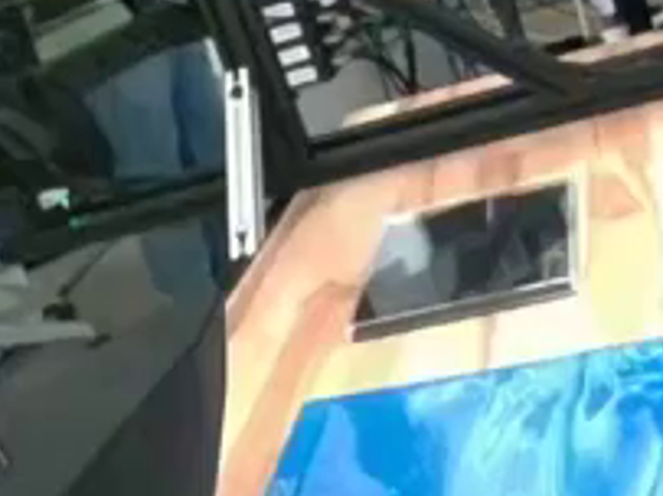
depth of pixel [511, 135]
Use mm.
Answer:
781 mm.
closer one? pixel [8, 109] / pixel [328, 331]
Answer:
Pixel [328, 331].
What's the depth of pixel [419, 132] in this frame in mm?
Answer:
820 mm.
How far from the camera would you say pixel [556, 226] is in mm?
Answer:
602 mm.
